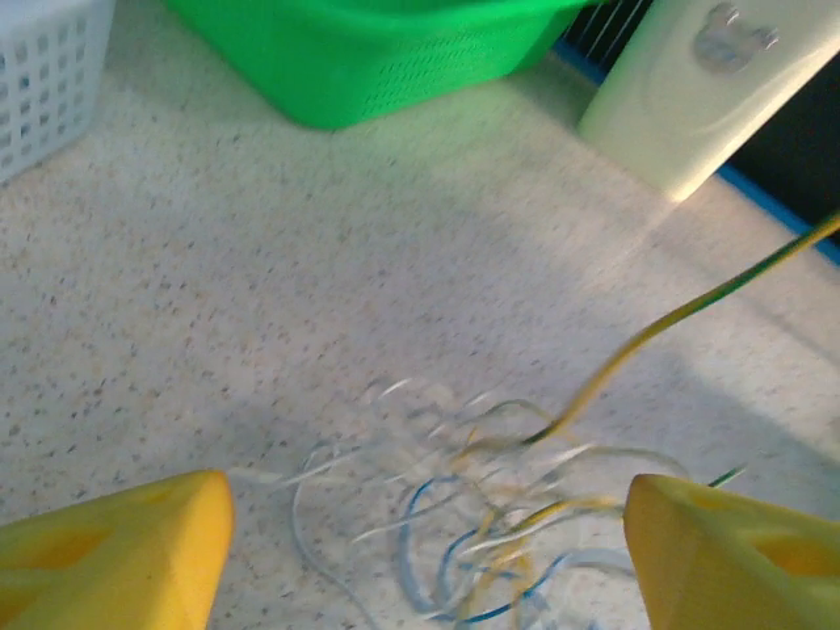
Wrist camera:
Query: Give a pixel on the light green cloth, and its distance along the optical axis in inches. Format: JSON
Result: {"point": null, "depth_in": null}
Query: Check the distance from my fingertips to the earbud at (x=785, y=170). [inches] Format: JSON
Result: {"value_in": null}
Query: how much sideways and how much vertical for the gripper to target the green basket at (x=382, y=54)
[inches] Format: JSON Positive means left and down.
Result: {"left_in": 1.1, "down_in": -2.9}
